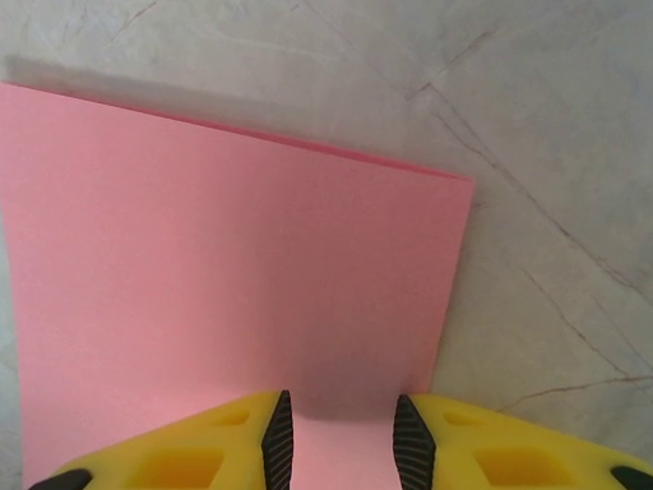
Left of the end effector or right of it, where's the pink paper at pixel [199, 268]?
Left.

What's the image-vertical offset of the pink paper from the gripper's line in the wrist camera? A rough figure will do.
Up 2 centimetres.

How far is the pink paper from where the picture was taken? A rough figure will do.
10 centimetres.

